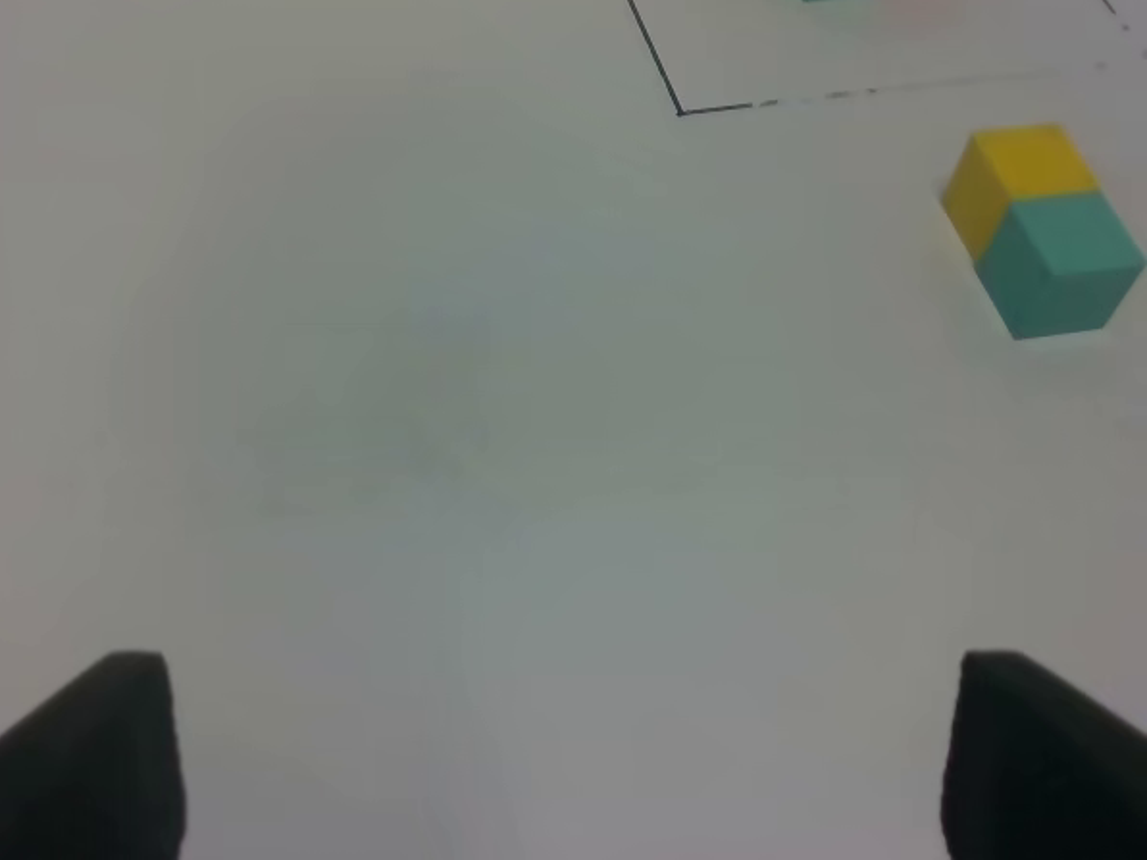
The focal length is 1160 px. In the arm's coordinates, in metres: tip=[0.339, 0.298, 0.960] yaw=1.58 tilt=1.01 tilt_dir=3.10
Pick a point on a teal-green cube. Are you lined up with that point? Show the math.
Teal-green cube: pixel (1059, 268)
Spot straight below the gripper: below the image
Offset right in the image ~ 0.206 m
Offset up in the image ~ 0.244 m
Image right, in the arm's axes = (cos(yaw), sin(yaw)) = (cos(1.58), sin(1.58)) = (-0.009, 1.000)
Image up, in the arm's axes = (-sin(yaw), cos(yaw)) = (-1.000, -0.009)
Move = offset right * image right + offset up * image up = 0.206 * (-0.009, 1.000) + 0.244 * (-1.000, -0.009) = (-0.246, 0.204) m
Goal = tip + move = (0.339, 0.298) + (-0.246, 0.204) = (0.093, 0.502) m
Distance to move = sqrt((-0.246)**2 + 0.204**2) = 0.320 m
Lined up (within 0.02 m)? 0.320 >= 0.02, so no
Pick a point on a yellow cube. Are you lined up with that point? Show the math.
Yellow cube: pixel (1024, 162)
Spot straight below the gripper: below the image
Offset right in the image ~ 0.207 m
Offset up in the image ~ 0.300 m
Image right, in the arm's axes = (cos(yaw), sin(yaw)) = (cos(1.58), sin(1.58)) = (-0.009, 1.000)
Image up, in the arm's axes = (-sin(yaw), cos(yaw)) = (-1.000, -0.009)
Move = offset right * image right + offset up * image up = 0.207 * (-0.009, 1.000) + 0.300 * (-1.000, -0.009) = (-0.302, 0.204) m
Goal = tip + move = (0.339, 0.298) + (-0.302, 0.204) = (0.037, 0.502) m
Distance to move = sqrt((-0.302)**2 + 0.204**2) = 0.364 m
Lined up (within 0.02 m)? 0.364 >= 0.02, so no
